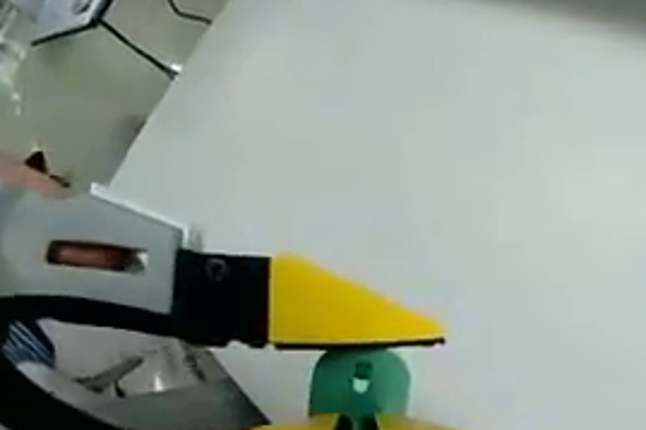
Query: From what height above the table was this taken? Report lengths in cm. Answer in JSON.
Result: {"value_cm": 23.0}
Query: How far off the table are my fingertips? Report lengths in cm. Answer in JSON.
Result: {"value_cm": 10.8}
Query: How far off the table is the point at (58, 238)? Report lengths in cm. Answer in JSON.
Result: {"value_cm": 18.4}
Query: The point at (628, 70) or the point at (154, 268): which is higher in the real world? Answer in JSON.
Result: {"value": "point at (154, 268)"}
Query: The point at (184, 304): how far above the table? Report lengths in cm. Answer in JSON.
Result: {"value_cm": 15.9}
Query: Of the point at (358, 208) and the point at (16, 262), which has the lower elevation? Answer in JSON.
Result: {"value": "point at (358, 208)"}
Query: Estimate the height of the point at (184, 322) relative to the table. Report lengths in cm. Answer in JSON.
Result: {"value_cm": 15.8}
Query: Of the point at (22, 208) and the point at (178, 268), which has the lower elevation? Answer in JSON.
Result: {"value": "point at (178, 268)"}
